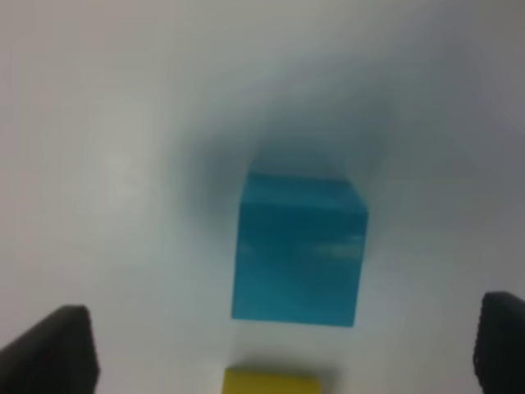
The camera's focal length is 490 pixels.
Forward distance along the gripper's axis, fingertips to the sky-blue cube @ 300,249?
a: 0.037 m
b: 0.026 m
a
Forward distance along the gripper's axis, fingertips to the yellow cube @ 272,382?
a: 0.109 m
b: 0.062 m
b
What lateral offset separates the sky-blue cube @ 300,249 from the gripper's fingertips?
right: 0.008 m
Which vertical way does the arm shift, in its camera's picture, to aim straight at the yellow cube @ 272,382?
a: up
b: down
b
